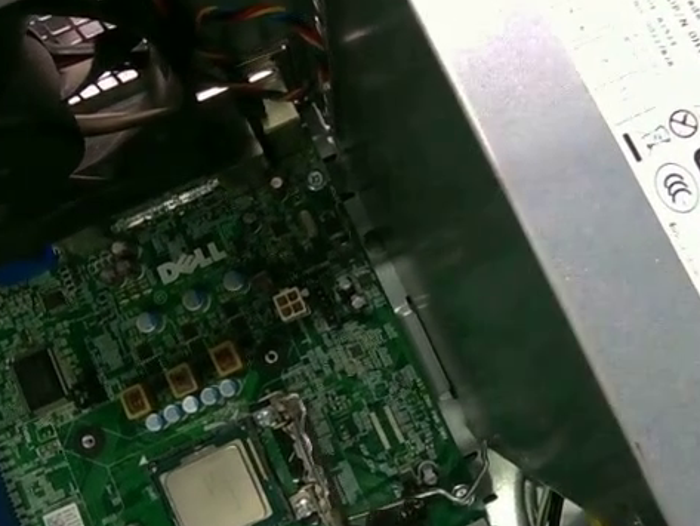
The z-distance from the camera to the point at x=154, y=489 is 214 millimetres.
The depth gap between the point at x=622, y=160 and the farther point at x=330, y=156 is 157 millimetres.
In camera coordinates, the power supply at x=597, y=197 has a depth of 87 millimetres.
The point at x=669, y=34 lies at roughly 91 millimetres from the camera.
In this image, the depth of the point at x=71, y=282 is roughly 228 millimetres.
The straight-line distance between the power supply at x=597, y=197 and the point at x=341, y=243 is 149 millimetres.
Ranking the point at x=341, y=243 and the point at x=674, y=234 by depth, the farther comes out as the point at x=341, y=243.
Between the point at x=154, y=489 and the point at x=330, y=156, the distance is 147 millimetres.
